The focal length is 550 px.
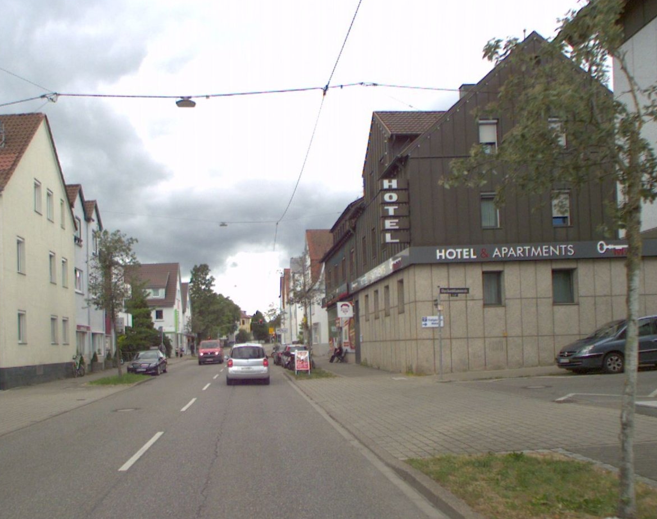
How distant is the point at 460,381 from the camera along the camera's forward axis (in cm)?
1882

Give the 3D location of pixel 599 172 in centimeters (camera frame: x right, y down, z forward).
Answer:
(208, -64, 487)

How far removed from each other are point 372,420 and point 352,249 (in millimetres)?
23504

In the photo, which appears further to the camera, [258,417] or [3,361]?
[3,361]

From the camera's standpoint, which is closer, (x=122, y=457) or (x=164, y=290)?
(x=122, y=457)

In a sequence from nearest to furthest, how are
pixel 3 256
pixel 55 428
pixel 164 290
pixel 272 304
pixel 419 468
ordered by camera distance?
1. pixel 419 468
2. pixel 55 428
3. pixel 3 256
4. pixel 272 304
5. pixel 164 290

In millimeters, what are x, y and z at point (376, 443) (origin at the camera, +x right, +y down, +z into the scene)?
(715, 2764, 8212)

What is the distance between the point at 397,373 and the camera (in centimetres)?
2310

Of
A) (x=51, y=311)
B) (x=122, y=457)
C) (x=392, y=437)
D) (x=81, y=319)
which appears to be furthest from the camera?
(x=81, y=319)

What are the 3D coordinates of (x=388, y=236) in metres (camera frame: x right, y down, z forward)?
(2.11, -0.77, 21.69)

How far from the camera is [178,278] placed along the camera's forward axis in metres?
74.1

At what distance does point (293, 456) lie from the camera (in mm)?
7135

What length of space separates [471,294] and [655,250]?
22.6 ft

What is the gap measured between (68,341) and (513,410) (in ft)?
74.8

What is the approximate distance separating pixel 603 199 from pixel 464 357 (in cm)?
1774

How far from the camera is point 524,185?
4744mm

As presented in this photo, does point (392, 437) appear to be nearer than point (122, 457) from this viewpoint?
No

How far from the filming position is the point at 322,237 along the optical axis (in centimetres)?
5525

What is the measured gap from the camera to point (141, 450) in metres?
7.48

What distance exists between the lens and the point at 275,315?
58654mm

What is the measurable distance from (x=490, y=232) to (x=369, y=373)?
741 cm

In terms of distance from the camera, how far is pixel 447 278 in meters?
21.7

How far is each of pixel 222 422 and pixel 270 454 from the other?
331 centimetres
